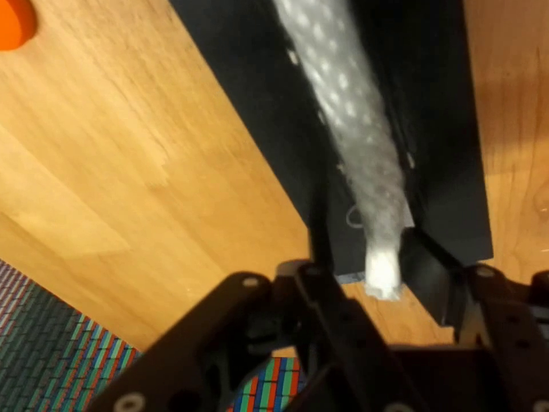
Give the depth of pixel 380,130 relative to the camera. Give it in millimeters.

Roughly 127 mm from the viewpoint.

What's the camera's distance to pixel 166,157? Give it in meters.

I'd estimate 0.244 m.

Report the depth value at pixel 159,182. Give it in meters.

Roughly 0.263 m from the viewpoint.

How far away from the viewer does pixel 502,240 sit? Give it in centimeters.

24.7 cm.

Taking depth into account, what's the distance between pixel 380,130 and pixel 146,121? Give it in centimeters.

approx 14.1 cm

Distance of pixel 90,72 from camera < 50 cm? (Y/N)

Y

